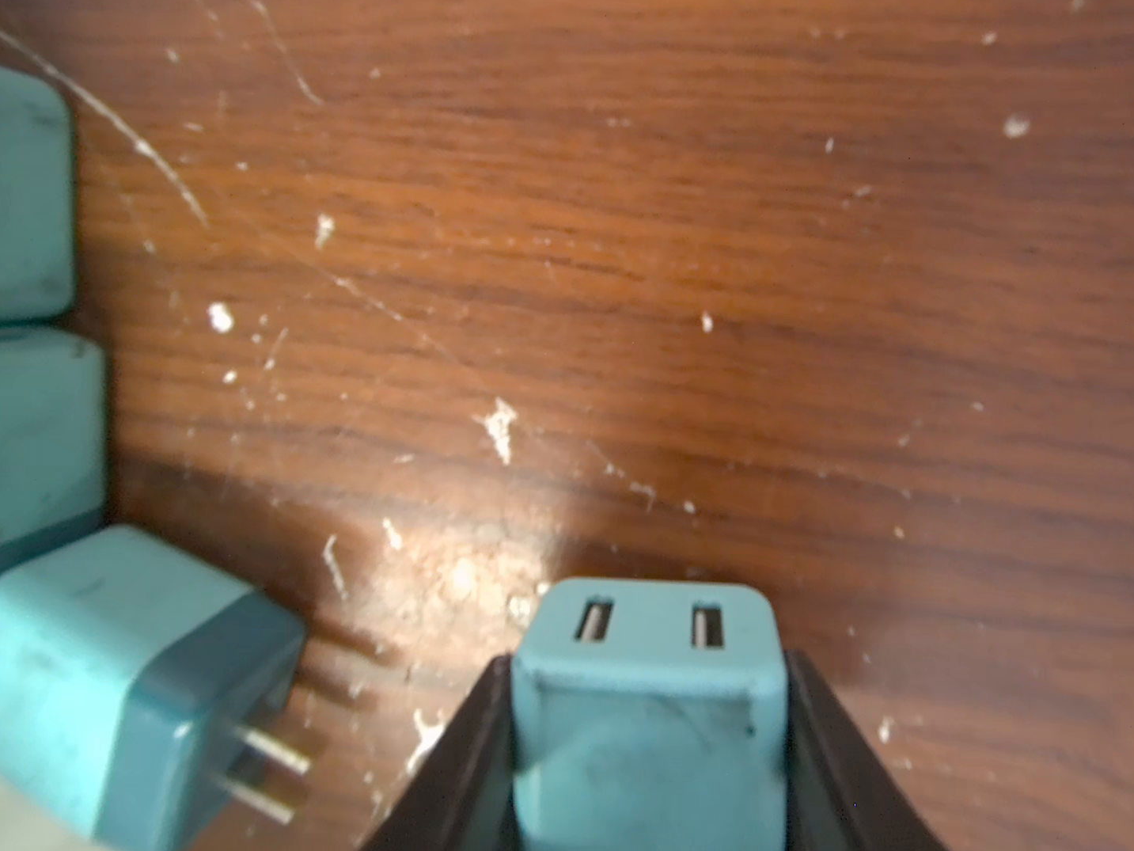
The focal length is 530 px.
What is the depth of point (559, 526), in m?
0.10
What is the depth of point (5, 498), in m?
0.09
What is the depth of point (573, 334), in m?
0.09
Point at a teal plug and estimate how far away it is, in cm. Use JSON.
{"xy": [645, 665], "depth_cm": 7.4}
